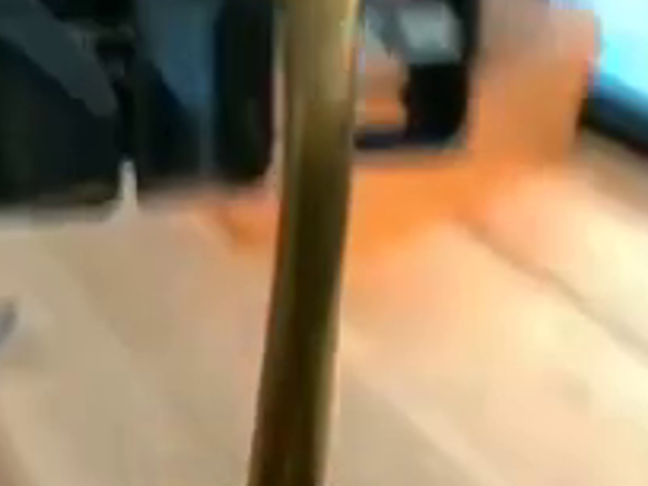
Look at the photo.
Please report the distance between the lens and the spot at pixel x=39, y=131.
a) 0.082 m b) 0.151 m
b)
ok so the spot at pixel x=173, y=363 and the spot at pixel x=516, y=125, which one is further away from the camera in this shot
a) the spot at pixel x=173, y=363 b) the spot at pixel x=516, y=125
b)
Tell me the distance between the camera and the spot at pixel x=554, y=370.
a) 0.415 m b) 0.227 m
a)
Estimate the camera's range to the spot at pixel x=487, y=227.
a) 0.495 m b) 0.300 m
a)
Which is closer to the camera if you compare the spot at pixel x=303, y=312 and the spot at pixel x=573, y=77?
a) the spot at pixel x=303, y=312 b) the spot at pixel x=573, y=77
a)
